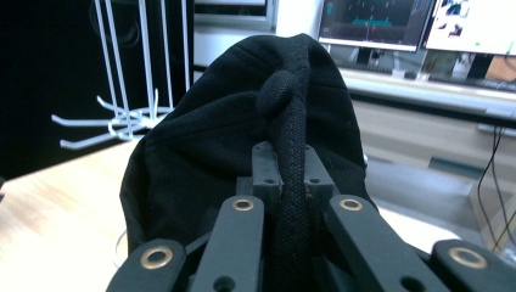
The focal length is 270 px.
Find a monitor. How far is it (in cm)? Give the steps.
Location: (382, 24)
Edge pixels: (320, 25), (425, 25)
Size in the image = 425 - 320 = 105 px
Physical size ≈ 58.3 cm
Distance = focal length × physical size / size in the image = 270 × 58.3 / 105 = 149.9 cm
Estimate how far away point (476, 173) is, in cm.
117.5
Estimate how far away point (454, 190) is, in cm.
166.1
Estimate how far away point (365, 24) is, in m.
1.57
